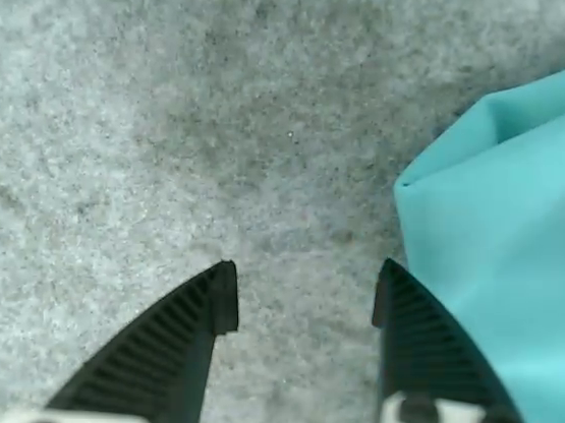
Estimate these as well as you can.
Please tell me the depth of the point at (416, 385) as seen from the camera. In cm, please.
roughly 8.6 centimeters
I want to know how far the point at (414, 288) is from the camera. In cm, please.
roughly 11.8 centimeters
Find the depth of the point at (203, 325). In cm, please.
roughly 10.8 centimeters
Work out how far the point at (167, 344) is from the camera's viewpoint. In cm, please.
roughly 9.7 centimeters
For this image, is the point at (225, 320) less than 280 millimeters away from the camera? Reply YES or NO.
YES
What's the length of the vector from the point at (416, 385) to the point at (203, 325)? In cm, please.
roughly 4.8 centimeters
